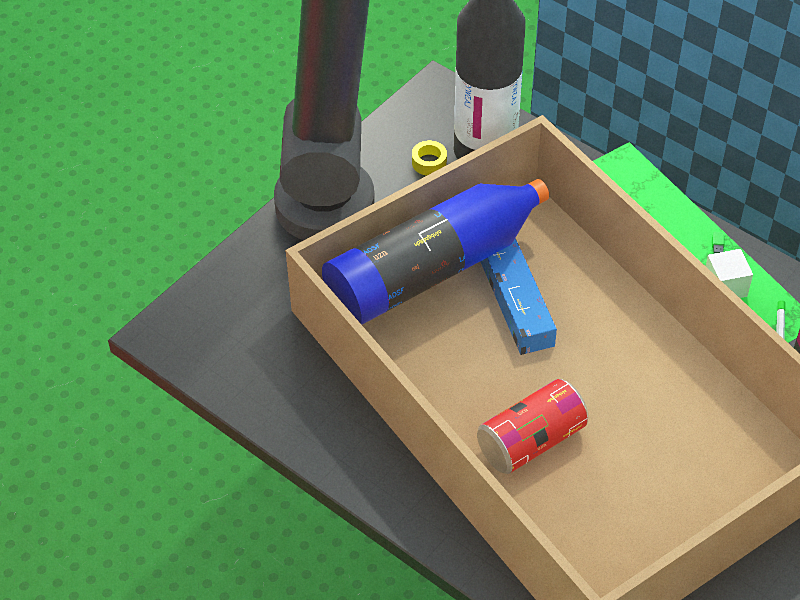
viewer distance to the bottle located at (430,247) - 195 cm
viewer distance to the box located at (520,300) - 200 cm
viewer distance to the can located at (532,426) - 185 cm
